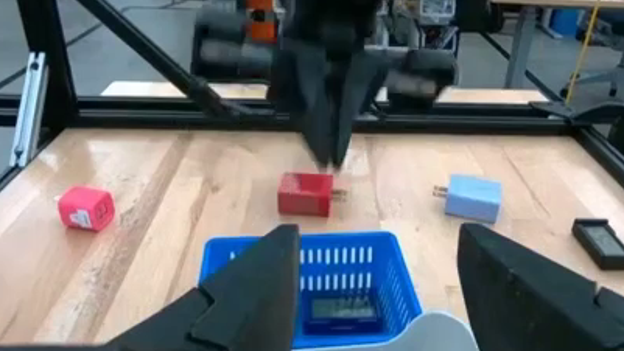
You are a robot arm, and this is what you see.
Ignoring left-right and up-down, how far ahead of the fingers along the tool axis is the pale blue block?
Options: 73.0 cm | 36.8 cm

36.8 cm

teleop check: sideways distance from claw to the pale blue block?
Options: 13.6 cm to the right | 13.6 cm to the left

13.6 cm to the right

